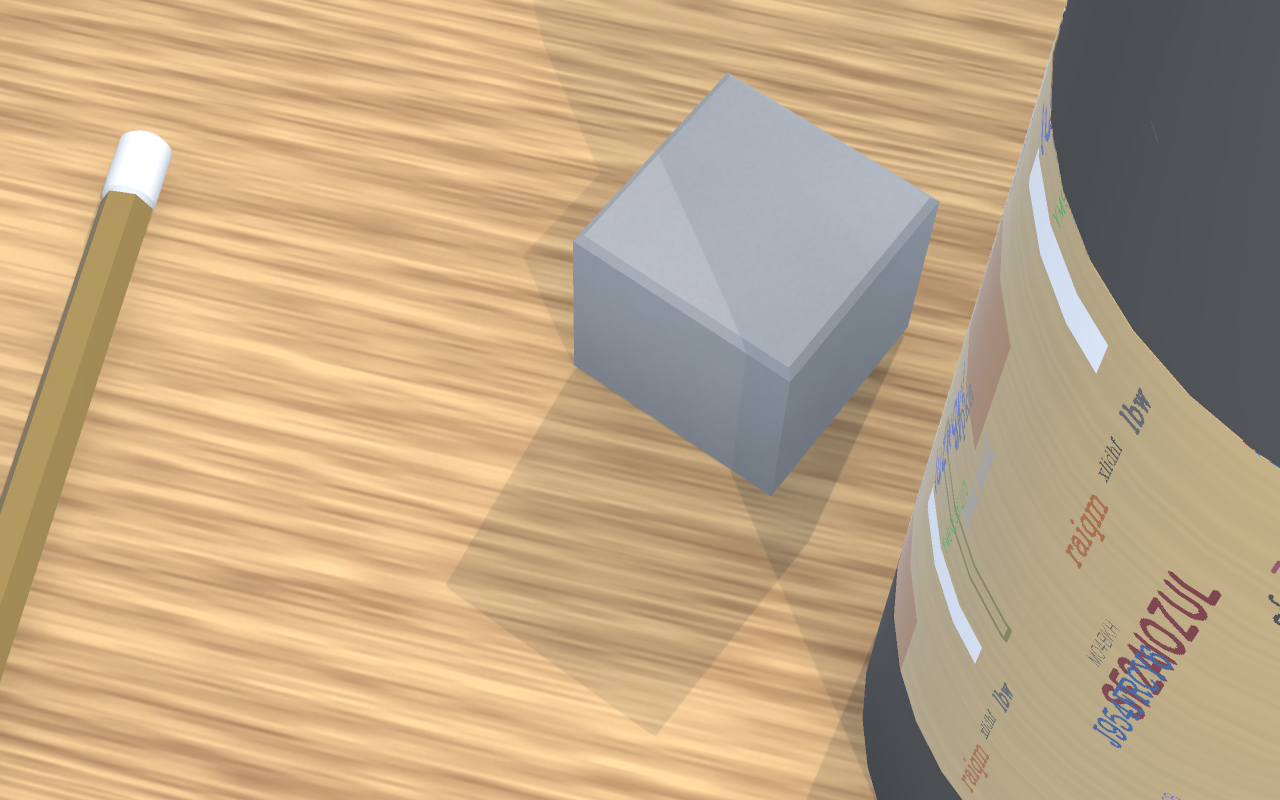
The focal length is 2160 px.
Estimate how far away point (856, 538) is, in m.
0.348
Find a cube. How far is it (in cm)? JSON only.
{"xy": [748, 280], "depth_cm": 32.4}
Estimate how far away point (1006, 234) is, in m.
0.220
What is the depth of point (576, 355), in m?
0.358
